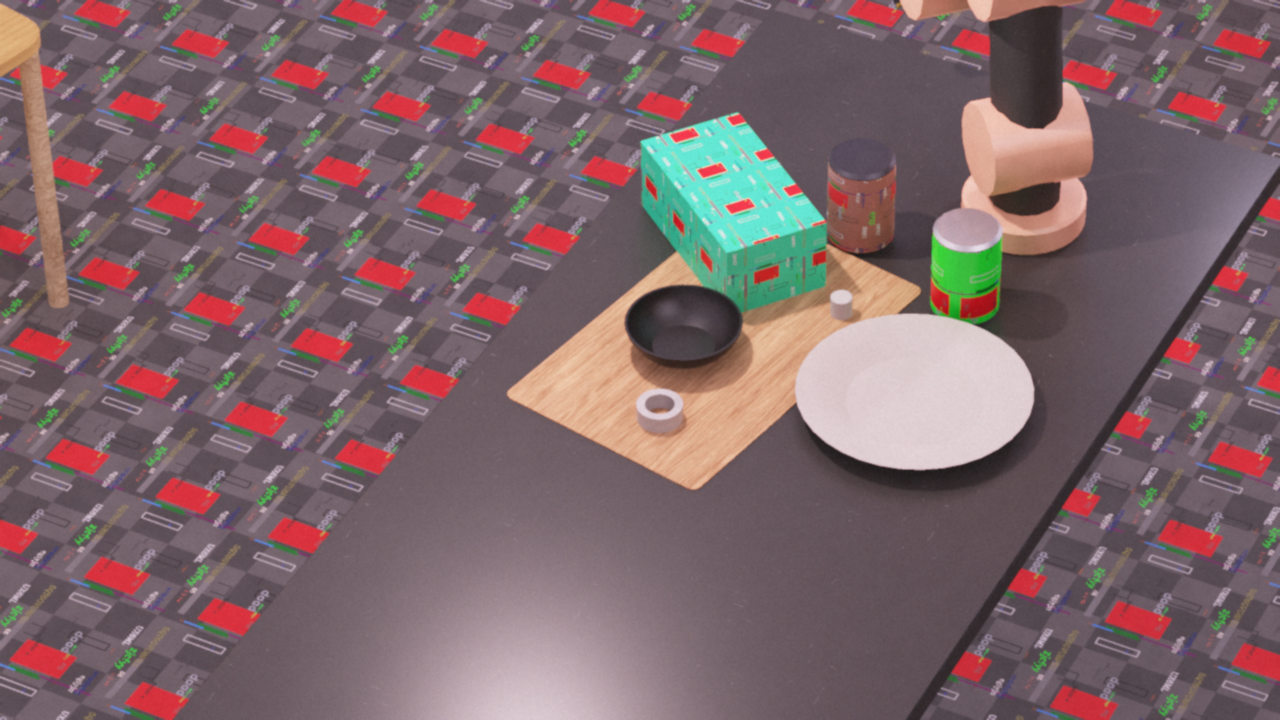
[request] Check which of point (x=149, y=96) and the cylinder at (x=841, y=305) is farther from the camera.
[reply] point (x=149, y=96)
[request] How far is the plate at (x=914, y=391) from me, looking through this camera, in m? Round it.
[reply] 4.8 m
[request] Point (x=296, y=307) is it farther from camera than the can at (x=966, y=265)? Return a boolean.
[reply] true
